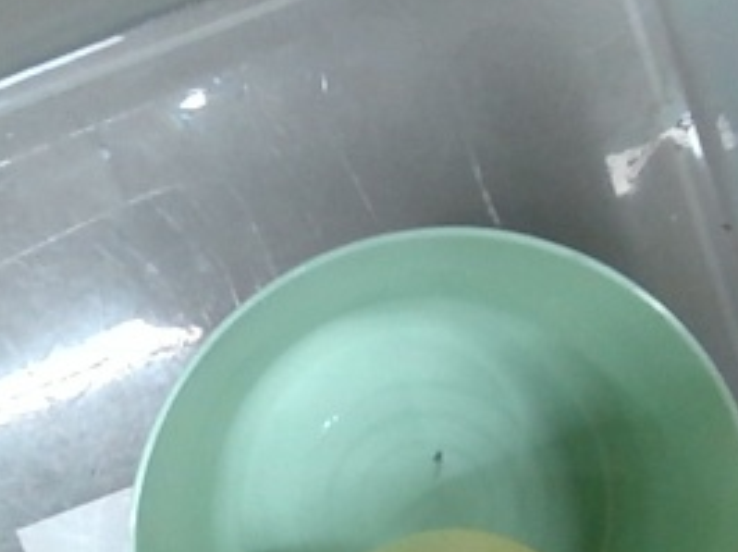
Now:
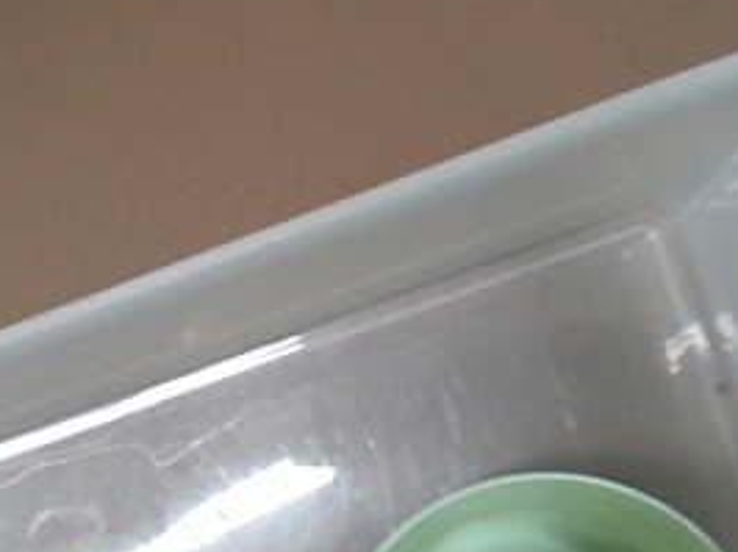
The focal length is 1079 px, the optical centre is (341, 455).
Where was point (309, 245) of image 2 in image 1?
out of view
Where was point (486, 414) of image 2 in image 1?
[363, 164]
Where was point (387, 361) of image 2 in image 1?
[220, 88]
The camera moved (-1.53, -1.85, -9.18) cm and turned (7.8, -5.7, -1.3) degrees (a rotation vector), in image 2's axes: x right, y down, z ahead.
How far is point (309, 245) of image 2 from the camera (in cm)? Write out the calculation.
Match in image 1: out of view, so can't triangulate
Estimated depth ≈ 25.4 cm
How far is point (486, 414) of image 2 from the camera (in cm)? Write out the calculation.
Match in image 1: (363, 164)
Lens distortion: small
With the camera's turn undone = (363, 164) rotated by (-7.8, 5.7, 1.3) degrees = (474, 317)
Disparity in y = 317 − 414 = -97 px
Pixels from centre = 317 − 455 = -138 px
Depth = (focal length × move down − pixels from centre × move ahead) / disparity = (1079 × (-1.85) − (-138) × (-9.18)) / (-97) = (-1996.15 − 1266.84) / (-97) = -3262.99 / (-97) = 33.6 cm
